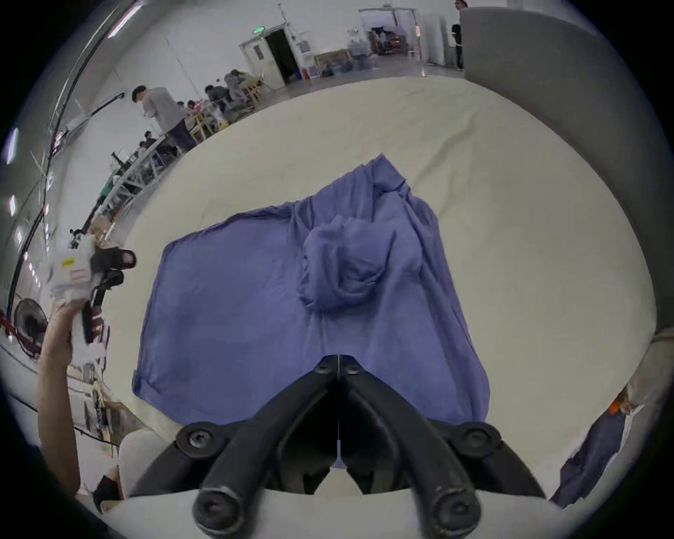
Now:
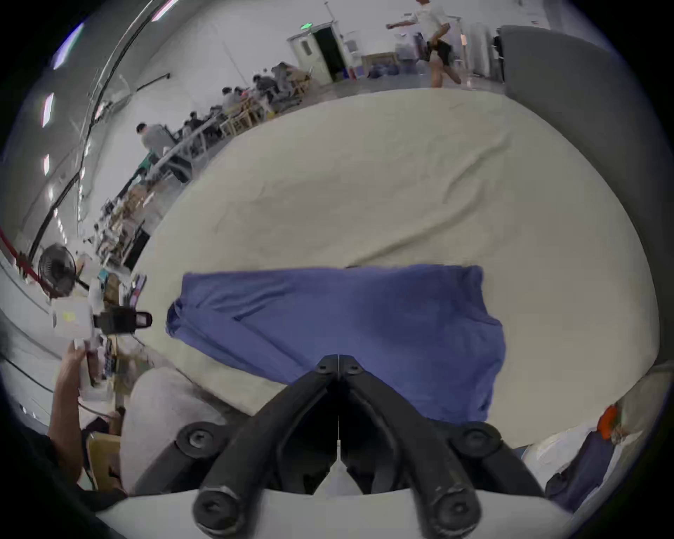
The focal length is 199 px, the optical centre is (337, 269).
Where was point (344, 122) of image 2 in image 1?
[290, 124]
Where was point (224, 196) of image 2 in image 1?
[169, 225]
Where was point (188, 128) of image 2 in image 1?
[143, 149]
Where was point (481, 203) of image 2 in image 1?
[457, 200]
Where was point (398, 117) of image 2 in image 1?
[349, 110]
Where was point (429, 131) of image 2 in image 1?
[384, 120]
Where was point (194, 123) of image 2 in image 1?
[149, 143]
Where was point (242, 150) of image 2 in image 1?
[188, 168]
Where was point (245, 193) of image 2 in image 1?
[187, 220]
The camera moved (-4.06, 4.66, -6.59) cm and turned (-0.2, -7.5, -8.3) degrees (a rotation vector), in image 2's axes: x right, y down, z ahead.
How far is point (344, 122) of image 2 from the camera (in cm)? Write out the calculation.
Same point in image 1: (290, 124)
Lens distortion: too large to triangulate
Estimated depth ≈ 64.0 cm
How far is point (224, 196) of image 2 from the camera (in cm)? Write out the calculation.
Same point in image 1: (169, 225)
Lens distortion: too large to triangulate
Estimated depth ≈ 59.4 cm
